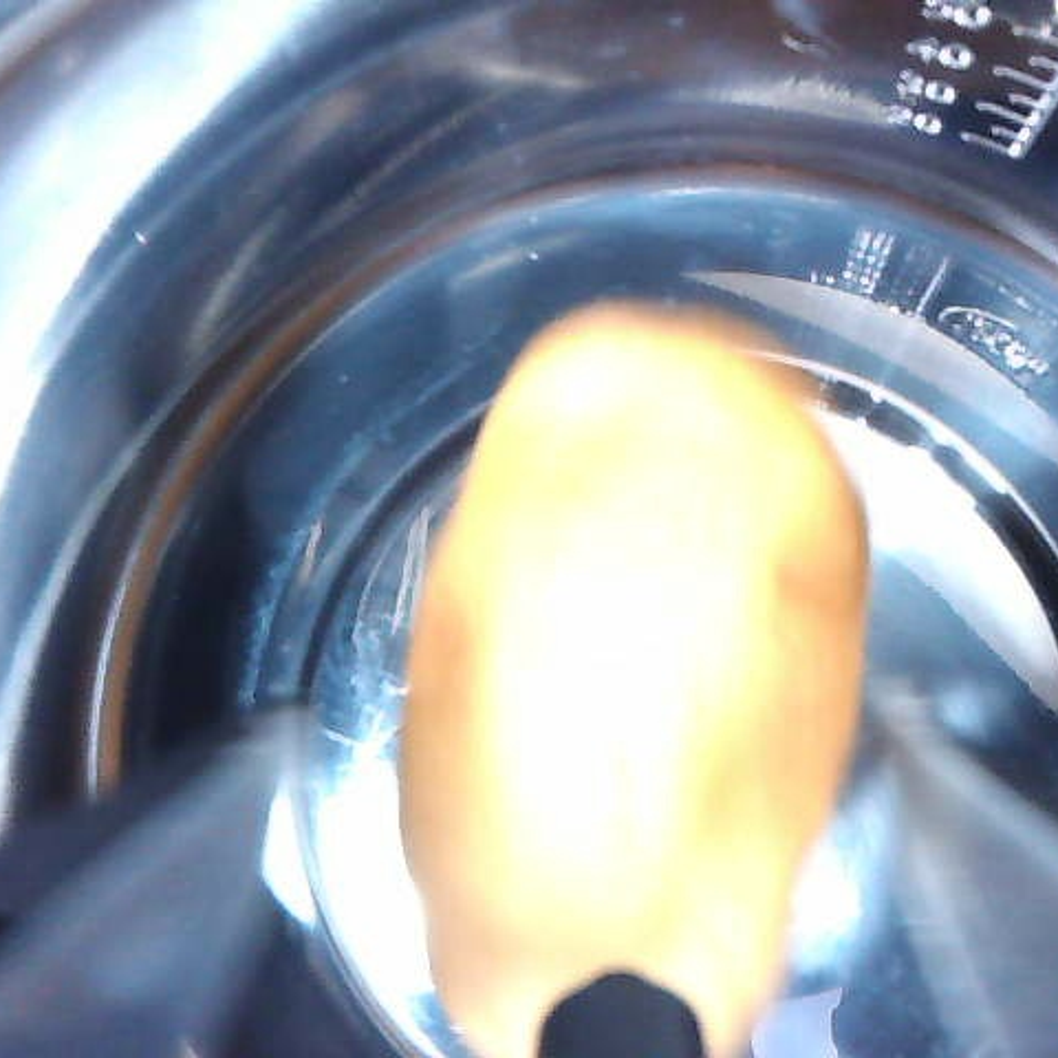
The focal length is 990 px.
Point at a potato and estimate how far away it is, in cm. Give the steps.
Pixel: (635, 730)
Edges: (613, 973), (660, 318)
Size in pixels = √((660 − 613)² + (973 − 318)²) = 657 px
Physical size ≈ 6.2 cm
Depth = focal length × physical size / size in pixels = 990 × 6.2 / 657 = 9.3 cm
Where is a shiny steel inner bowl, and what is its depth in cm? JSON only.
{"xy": [87, 441], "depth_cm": 13.5}
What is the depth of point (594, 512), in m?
0.094
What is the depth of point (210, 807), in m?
0.082
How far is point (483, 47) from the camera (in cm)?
11.0
